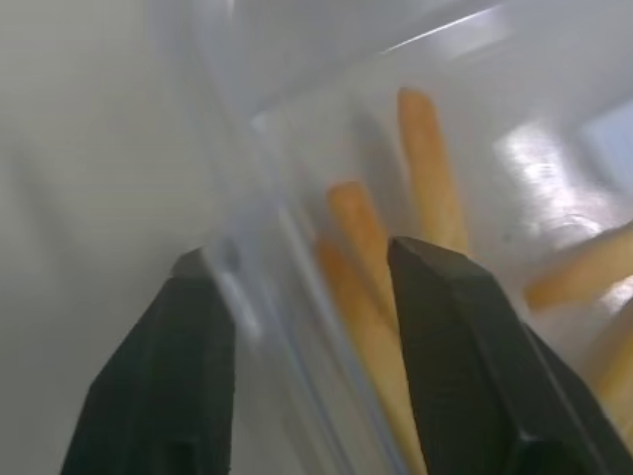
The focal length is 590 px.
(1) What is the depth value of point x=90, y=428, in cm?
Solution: 6
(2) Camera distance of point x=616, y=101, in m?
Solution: 0.14
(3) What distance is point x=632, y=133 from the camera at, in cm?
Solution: 14
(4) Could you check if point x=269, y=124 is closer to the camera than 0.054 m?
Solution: No.
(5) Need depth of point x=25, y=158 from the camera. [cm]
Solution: 12
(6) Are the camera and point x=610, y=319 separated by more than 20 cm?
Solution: No.
